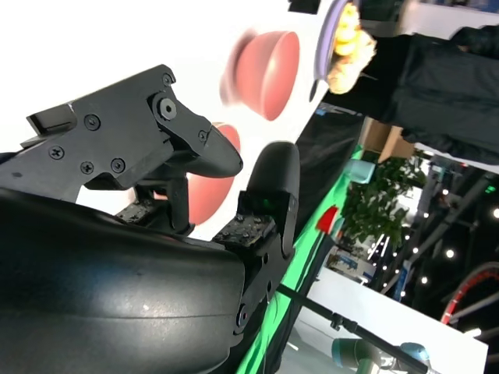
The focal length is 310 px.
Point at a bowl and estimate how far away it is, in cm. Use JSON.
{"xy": [267, 62], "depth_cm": 35.8}
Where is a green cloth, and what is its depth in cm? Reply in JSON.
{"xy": [337, 196], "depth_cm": 105.1}
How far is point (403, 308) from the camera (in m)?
1.730
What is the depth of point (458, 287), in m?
3.849
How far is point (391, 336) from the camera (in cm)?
164.4
